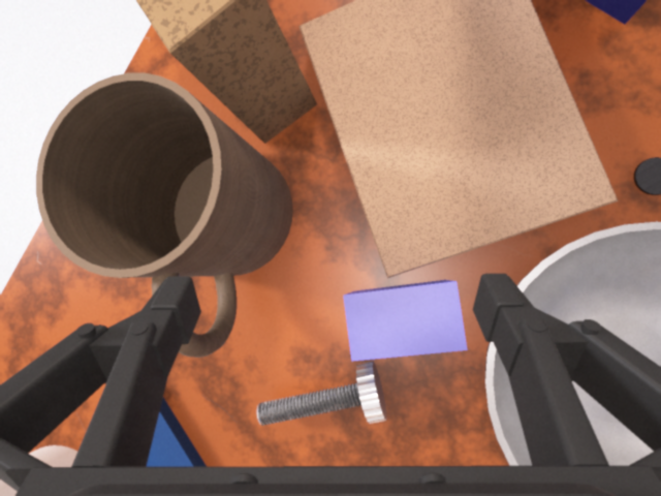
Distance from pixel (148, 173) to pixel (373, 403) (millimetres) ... 164
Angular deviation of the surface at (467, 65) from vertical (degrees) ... 90
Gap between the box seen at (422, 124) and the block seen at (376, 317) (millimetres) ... 5
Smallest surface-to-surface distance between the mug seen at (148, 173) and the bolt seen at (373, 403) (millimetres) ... 42
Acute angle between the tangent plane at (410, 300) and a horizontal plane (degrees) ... 0
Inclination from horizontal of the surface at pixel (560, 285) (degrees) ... 42
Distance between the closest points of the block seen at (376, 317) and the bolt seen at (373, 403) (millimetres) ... 7
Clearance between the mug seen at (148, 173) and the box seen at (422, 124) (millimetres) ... 37
